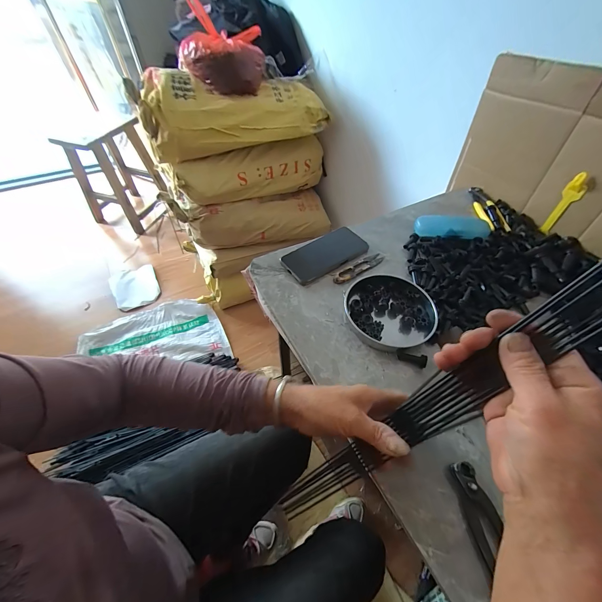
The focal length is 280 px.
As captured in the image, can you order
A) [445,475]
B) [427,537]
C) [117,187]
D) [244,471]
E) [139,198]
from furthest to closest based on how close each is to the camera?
[139,198], [117,187], [244,471], [445,475], [427,537]

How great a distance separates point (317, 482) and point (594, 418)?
1009 mm

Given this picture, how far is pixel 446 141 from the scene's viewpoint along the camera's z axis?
4.901ft

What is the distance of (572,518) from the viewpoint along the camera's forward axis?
0.472ft

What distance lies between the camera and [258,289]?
1.642 feet

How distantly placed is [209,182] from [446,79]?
1294 millimetres

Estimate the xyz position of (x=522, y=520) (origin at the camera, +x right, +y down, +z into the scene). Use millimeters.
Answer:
(137, 136, 165)

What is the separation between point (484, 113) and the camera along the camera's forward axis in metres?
0.65

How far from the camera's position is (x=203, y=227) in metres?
1.16

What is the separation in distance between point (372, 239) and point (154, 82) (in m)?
1.08

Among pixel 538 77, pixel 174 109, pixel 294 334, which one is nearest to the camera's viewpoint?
pixel 294 334

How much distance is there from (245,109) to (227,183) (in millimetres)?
270

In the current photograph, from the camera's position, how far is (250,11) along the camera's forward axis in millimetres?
1313

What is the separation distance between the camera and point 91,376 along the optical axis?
10.84 inches

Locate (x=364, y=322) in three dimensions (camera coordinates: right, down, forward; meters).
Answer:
(0.101, 0.036, 0.432)

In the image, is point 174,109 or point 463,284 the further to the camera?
point 174,109

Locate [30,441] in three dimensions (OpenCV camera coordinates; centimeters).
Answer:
(-20.9, 11.0, 21.4)

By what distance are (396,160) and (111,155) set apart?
2028 millimetres

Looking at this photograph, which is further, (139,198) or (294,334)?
(139,198)

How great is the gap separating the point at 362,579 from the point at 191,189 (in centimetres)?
116.5

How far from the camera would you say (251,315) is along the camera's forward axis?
4.767 ft

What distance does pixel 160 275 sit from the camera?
1.78 metres

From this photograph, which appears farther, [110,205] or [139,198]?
[139,198]
